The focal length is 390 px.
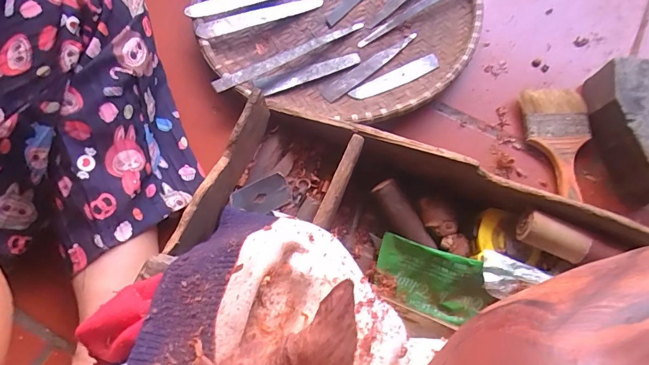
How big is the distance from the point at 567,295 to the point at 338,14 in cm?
43.2

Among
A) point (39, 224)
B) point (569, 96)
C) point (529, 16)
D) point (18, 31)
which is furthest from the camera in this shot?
point (529, 16)

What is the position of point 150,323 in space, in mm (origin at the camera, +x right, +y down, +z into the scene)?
(-102, 83, 234)

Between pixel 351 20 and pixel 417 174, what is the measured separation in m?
0.231

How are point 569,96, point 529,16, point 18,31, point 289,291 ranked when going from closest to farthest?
point 289,291
point 18,31
point 569,96
point 529,16

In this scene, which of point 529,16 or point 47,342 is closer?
point 47,342

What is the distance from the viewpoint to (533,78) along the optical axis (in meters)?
0.460

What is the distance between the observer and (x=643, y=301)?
0.123 meters

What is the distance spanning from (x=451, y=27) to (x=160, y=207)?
1.271 feet

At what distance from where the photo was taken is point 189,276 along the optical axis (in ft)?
0.820

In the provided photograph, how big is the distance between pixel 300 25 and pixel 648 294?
44.0 cm

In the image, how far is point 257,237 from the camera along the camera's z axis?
259 mm

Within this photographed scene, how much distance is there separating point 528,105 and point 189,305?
399 millimetres

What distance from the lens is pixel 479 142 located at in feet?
1.450

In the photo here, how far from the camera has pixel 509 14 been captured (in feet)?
1.589

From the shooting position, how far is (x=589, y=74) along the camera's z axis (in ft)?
1.487

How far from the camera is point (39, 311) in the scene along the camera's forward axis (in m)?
0.386

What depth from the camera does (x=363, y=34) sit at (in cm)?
47.8

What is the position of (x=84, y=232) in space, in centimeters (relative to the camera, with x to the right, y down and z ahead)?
(-21.1, 4.4, 34.7)

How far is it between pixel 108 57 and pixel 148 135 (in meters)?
0.077

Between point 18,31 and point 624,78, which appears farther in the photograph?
point 624,78

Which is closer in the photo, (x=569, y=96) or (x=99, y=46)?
(x=99, y=46)

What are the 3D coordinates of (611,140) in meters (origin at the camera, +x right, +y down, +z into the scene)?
(0.300, -0.044, 0.410)
